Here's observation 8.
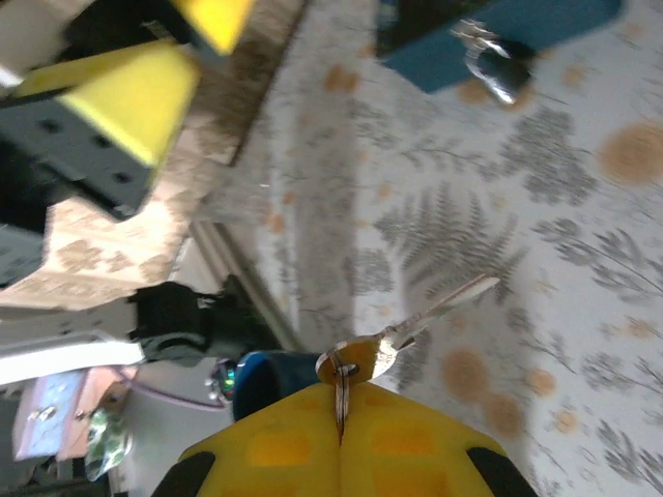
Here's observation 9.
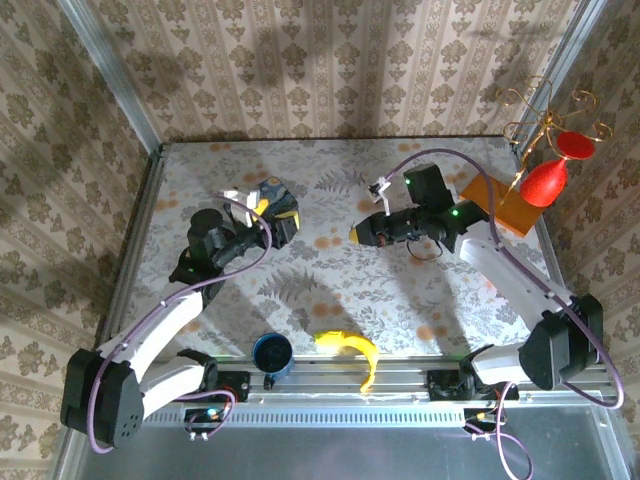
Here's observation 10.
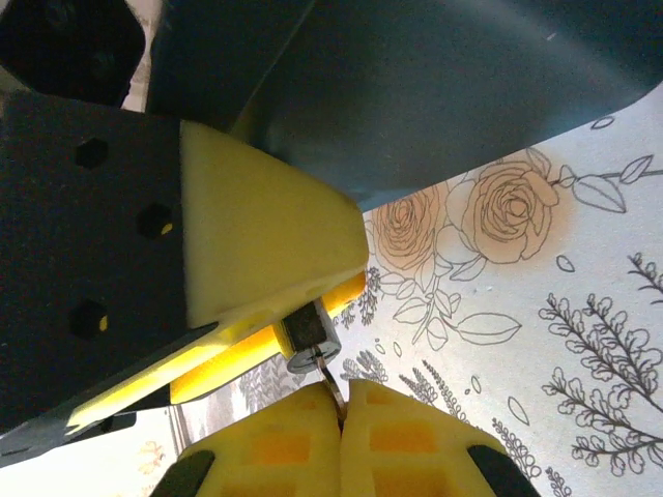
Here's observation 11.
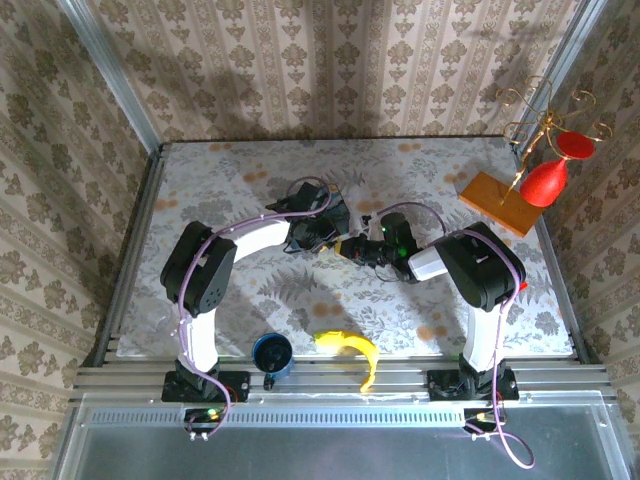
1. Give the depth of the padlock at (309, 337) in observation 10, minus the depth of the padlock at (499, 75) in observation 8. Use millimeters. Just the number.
-228
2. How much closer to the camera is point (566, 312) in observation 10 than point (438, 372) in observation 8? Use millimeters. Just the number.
246
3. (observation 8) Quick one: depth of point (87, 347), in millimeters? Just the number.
401
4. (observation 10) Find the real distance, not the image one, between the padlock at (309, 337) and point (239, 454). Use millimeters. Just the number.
28
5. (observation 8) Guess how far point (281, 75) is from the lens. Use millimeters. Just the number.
616
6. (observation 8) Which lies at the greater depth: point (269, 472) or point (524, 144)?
point (524, 144)
